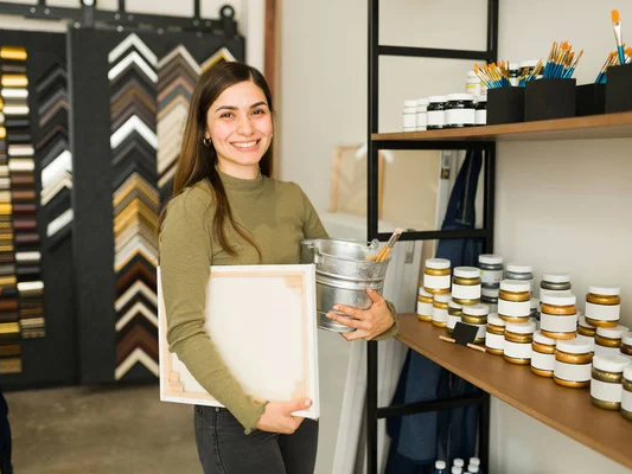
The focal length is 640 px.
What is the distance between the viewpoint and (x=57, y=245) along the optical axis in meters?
3.88

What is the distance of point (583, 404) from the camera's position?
4.01 feet

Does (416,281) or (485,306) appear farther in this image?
(416,281)

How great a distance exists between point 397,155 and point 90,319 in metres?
2.25

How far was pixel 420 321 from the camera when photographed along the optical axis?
1875 millimetres

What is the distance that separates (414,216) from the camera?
2.28 m

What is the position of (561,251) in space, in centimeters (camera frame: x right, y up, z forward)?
(66, -4, 171)

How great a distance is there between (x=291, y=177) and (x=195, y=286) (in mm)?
2454

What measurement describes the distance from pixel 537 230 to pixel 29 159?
3.07m

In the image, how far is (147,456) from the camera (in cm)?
308

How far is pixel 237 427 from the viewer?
140 cm

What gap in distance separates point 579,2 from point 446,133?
0.50 metres

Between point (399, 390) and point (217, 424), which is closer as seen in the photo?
point (217, 424)

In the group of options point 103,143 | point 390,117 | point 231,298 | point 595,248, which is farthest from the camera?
point 103,143

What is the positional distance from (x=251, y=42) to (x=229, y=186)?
2.71 metres

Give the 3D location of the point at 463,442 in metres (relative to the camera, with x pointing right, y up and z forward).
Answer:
(0.47, -0.66, 2.03)

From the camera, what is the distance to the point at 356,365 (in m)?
2.09

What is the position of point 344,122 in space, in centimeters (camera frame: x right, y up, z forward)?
(13, 52, 288)

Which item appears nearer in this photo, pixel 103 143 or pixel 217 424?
pixel 217 424

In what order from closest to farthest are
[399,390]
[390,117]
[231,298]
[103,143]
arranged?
[231,298]
[399,390]
[390,117]
[103,143]

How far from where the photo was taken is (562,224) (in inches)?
66.9

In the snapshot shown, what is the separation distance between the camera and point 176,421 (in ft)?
11.5

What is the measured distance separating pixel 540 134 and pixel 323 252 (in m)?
0.56
